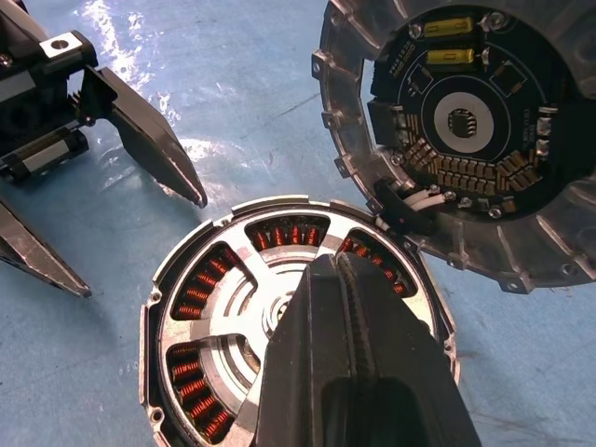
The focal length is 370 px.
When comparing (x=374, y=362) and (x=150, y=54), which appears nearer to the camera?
(x=374, y=362)

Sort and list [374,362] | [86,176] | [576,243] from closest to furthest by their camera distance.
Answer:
[374,362] < [576,243] < [86,176]

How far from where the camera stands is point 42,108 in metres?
0.16

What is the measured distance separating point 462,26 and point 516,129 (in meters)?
0.03

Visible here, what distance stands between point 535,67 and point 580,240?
0.127 feet

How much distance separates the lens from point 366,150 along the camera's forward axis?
0.12 meters

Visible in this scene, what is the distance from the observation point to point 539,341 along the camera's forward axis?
0.14m

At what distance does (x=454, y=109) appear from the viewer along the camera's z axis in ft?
0.30

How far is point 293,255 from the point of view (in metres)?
0.13

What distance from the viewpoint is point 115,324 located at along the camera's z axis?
0.14 meters

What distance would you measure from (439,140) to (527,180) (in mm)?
25

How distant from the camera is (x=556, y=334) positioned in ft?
0.48

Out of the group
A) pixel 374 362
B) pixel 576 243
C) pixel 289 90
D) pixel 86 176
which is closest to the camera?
pixel 374 362

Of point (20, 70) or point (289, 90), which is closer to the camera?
point (20, 70)

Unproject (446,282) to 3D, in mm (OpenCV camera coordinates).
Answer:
(66, 25, 159)

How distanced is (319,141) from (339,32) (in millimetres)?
107

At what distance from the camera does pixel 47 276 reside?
0.12m

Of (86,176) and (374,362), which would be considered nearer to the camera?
(374,362)

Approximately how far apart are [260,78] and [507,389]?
214mm

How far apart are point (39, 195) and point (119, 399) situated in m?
0.11

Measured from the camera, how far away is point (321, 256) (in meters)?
0.10

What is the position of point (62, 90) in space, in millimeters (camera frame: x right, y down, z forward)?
(-100, -59, 157)

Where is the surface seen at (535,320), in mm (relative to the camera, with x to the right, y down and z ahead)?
(98, 39, 149)
